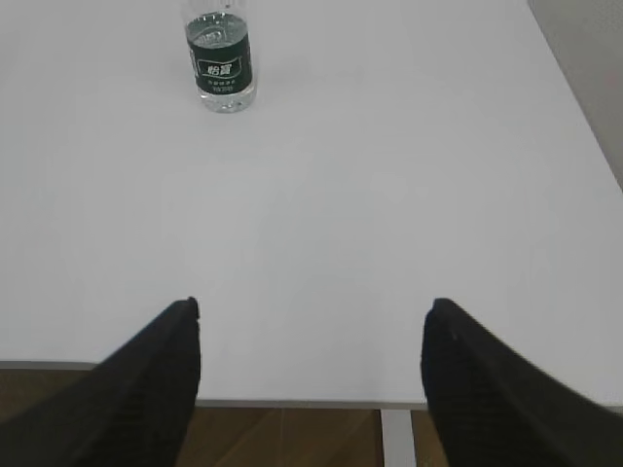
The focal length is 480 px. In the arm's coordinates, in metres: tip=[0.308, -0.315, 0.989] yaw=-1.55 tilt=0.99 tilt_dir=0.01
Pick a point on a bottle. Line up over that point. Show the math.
Bottle: pixel (217, 31)
Spot straight below the gripper: (298, 442)
Gap right in the picture ≈ -0.075 m
Gap up in the picture ≈ 0.344 m
Picture right, in the arm's axes = (cos(yaw), sin(yaw)) = (cos(-1.55), sin(-1.55)) = (0.021, -1.000)
Picture up, in the arm's axes = (-sin(yaw), cos(yaw)) = (1.000, 0.021)
Move = gap right × picture right + gap up × picture up = -0.075 × (0.021, -1.000) + 0.344 × (1.000, 0.021) = (0.342, 0.082) m
Goal = tip + move = (0.308, -0.315) + (0.342, 0.082) = (0.650, -0.233) m
Length of the move = √(0.342² + 0.082²) = 0.352 m
Lined up to begin with (within 0.02 m)? 0.352 ≥ 0.02, so no
